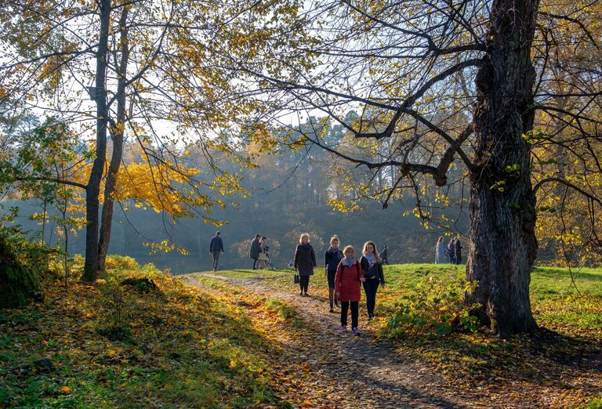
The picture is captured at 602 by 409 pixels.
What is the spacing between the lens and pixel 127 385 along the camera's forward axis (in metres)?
4.50

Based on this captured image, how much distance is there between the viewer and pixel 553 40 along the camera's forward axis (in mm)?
6652

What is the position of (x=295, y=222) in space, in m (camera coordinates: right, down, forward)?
(-0.79, 2.36, 57.78)

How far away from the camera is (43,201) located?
27.2 feet

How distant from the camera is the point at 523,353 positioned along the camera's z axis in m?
6.45

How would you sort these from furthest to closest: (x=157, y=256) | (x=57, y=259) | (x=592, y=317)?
1. (x=157, y=256)
2. (x=57, y=259)
3. (x=592, y=317)

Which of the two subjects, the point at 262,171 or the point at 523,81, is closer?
the point at 523,81

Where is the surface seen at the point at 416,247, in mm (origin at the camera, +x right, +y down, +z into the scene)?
(12127, 4563, 45344)

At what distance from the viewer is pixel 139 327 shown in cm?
712

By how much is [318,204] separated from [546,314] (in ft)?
183

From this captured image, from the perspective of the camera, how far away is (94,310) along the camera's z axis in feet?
24.6

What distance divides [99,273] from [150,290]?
211 centimetres

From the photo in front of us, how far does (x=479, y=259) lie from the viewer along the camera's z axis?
7.35 metres

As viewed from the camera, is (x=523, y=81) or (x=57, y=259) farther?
(x=57, y=259)

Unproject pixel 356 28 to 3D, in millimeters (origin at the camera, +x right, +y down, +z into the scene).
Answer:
(838, -2670, 6559)

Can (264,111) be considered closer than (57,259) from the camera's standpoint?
Yes

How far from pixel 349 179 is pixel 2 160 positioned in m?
7.04

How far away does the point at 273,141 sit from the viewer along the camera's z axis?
769cm

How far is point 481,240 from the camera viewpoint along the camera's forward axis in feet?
24.0

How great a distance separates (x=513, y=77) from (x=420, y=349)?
15.3ft

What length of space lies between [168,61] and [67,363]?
6.42m

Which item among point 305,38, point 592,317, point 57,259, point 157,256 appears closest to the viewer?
point 305,38

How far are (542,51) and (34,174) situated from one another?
9.61 m
